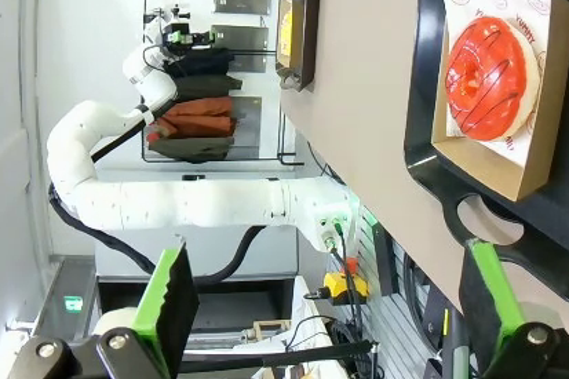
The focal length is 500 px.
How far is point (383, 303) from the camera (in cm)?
97.1
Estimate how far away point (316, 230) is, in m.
1.14
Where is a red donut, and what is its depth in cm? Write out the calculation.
Pixel: (493, 77)
Endpoints: (480, 140), (504, 22)
Size in the image = sqrt((504 - 480)^2 + (140 - 22)^2) = 120 px
True size: about 8.9 cm
Depth = focal length * true size / size in the image = 500 * 8.9 / 120 = 37.1 cm
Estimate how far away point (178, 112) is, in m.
4.10
